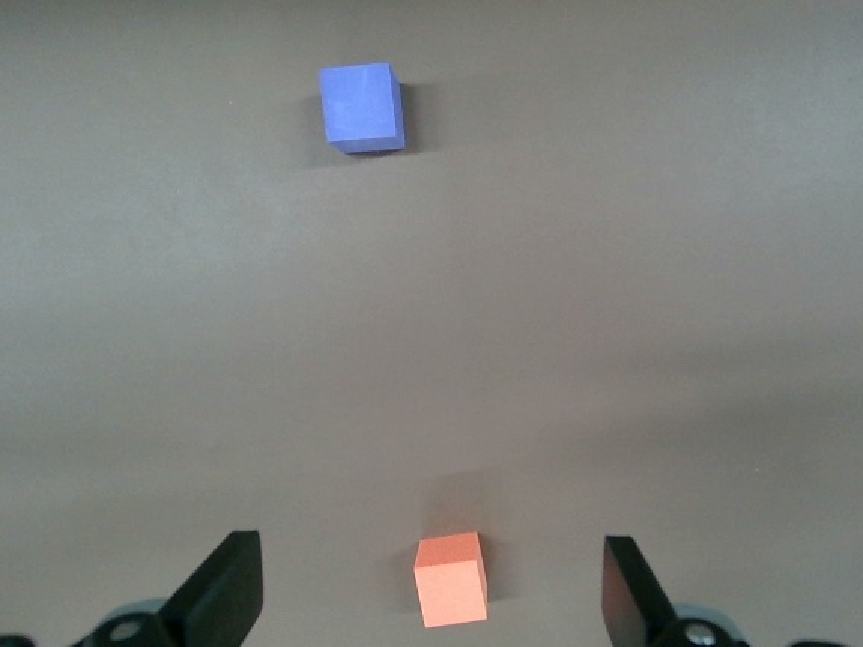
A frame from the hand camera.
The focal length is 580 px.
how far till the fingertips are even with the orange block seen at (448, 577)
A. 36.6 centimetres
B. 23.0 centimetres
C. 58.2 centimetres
A.
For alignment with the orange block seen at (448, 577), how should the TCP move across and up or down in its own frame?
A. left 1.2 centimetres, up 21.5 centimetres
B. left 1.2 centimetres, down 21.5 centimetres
B.
